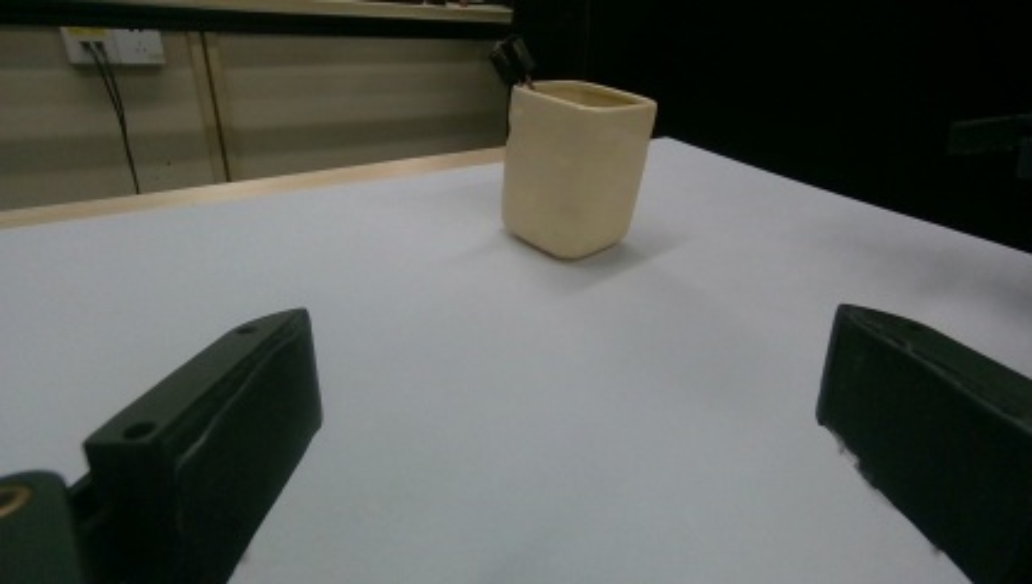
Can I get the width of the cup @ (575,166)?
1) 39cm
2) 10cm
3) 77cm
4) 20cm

2

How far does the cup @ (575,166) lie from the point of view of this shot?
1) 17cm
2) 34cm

2

